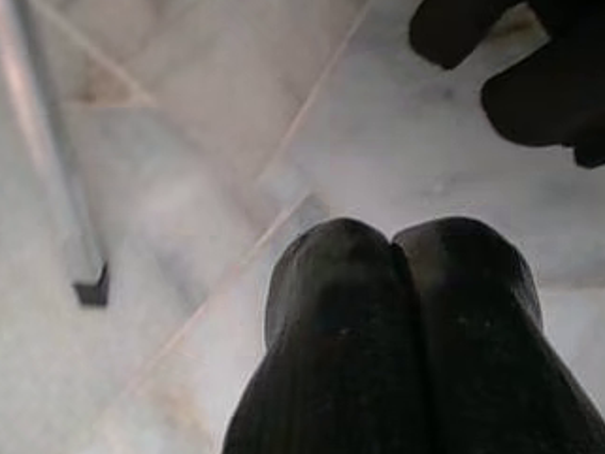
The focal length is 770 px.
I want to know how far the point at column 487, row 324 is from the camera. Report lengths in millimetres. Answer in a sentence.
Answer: From the lens, the point at column 487, row 324 is about 68 mm away.
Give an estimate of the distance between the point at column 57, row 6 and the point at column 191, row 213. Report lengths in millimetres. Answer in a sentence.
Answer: Between the point at column 57, row 6 and the point at column 191, row 213, the distance is 215 mm.
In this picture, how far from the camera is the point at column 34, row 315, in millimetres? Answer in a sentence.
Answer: The camera is separated from the point at column 34, row 315 by 656 mm.
